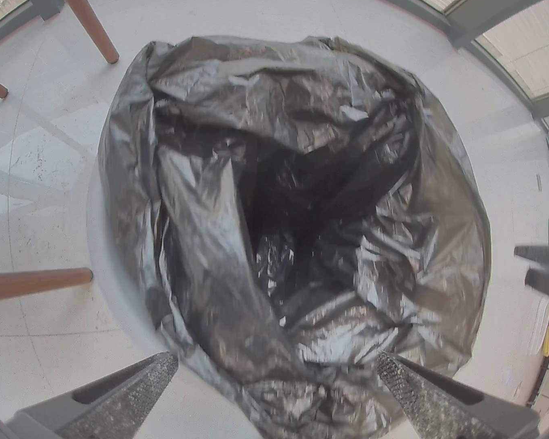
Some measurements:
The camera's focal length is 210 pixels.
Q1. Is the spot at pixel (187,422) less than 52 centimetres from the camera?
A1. Yes

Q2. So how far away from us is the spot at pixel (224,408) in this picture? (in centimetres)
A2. Around 28.9 centimetres.

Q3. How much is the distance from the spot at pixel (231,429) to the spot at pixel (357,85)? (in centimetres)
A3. It comes to 53.5 centimetres.

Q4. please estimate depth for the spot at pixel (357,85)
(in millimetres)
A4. I'd estimate 112 millimetres.

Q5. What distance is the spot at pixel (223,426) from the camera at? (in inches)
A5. 11.1 inches.

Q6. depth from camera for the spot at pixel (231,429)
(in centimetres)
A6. About 28.4 centimetres.

